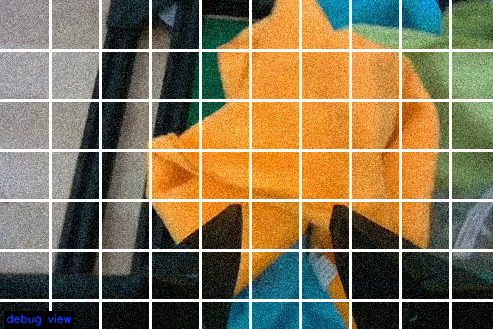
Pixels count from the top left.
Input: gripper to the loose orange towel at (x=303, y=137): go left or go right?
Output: Right.
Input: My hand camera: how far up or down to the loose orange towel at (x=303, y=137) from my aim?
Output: Up 1.7 centimetres.
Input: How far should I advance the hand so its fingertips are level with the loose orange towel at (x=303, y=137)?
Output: 5.5 centimetres.
